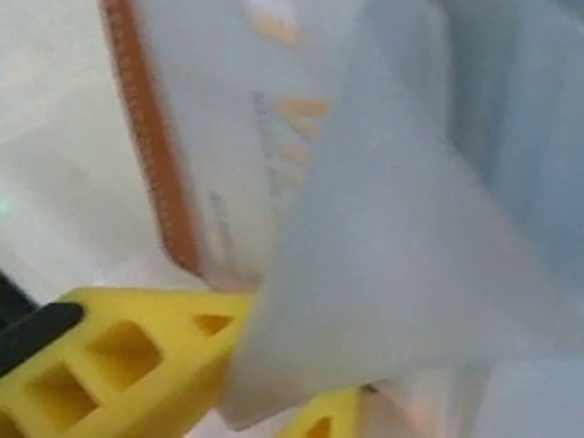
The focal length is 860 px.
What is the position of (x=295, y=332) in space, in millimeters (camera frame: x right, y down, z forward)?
(1, 18, 141)

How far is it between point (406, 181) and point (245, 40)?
0.115 ft

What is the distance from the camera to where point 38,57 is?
0.644 ft

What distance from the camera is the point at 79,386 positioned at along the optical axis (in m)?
0.152

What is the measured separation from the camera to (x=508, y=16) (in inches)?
3.75

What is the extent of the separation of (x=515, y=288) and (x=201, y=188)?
72 mm

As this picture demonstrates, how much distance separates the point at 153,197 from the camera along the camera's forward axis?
7.31 inches

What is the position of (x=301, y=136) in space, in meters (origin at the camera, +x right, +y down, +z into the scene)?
(0.002, -0.013, 0.135)

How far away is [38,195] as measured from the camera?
248 millimetres

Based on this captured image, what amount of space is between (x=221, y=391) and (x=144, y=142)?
50 millimetres

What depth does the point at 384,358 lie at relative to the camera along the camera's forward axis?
0.440 feet

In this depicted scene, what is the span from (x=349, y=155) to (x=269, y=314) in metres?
0.038

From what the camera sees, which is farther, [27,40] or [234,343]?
[27,40]

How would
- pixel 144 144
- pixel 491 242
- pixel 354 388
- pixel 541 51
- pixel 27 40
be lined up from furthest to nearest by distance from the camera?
pixel 27 40 > pixel 144 144 > pixel 354 388 > pixel 491 242 > pixel 541 51

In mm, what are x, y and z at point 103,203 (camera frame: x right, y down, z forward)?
(-45, -4, 219)

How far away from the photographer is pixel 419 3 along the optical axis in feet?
0.335

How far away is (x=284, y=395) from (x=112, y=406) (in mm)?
29

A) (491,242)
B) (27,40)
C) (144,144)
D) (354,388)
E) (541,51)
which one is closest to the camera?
(541,51)

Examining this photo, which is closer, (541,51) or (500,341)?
(541,51)

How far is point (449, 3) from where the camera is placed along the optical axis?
10.0 centimetres

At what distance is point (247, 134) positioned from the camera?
0.146 m

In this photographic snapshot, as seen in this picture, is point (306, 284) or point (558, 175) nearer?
point (558, 175)
